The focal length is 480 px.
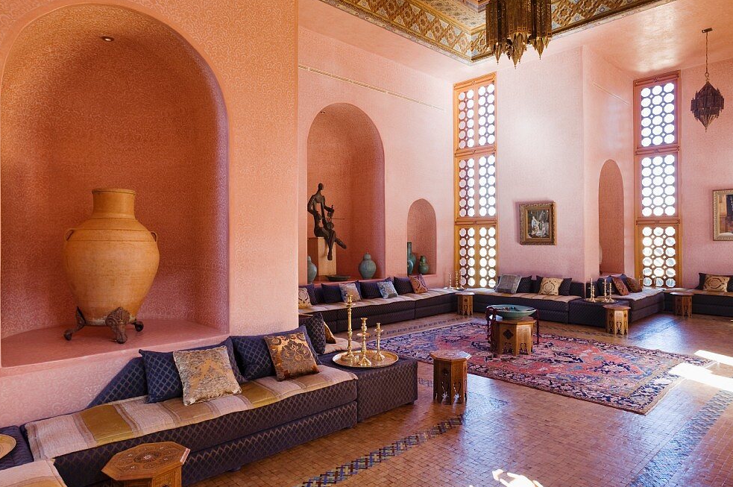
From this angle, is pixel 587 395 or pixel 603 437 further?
pixel 587 395

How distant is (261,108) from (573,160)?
26.7ft

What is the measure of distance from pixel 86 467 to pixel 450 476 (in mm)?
2633

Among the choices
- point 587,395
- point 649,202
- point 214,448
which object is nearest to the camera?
point 214,448

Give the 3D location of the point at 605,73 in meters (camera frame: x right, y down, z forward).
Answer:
(5.86, -4.17, 11.66)

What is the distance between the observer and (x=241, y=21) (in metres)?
5.33

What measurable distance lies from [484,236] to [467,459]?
954cm

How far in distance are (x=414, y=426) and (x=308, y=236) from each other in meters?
7.21

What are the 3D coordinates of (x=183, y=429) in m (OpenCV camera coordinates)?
(-1.42, 1.44, 3.80)

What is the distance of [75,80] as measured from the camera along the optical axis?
5.67m

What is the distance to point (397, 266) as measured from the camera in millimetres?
11963

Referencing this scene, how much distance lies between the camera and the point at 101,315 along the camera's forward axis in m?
5.03

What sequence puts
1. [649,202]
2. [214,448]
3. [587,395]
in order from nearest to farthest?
[214,448]
[587,395]
[649,202]

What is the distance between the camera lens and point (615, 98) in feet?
39.7

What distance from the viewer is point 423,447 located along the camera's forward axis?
4420 mm

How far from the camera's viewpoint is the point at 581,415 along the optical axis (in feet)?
16.9

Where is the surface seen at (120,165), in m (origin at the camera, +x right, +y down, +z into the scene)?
(-3.10, -0.98, 6.12)

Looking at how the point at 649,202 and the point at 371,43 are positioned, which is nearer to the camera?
the point at 371,43

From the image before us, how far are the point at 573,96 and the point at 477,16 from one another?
285 cm

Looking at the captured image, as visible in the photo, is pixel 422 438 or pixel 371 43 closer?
pixel 422 438

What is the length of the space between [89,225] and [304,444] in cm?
308

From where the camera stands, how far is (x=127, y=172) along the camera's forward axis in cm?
616

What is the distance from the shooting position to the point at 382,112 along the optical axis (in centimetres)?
1155
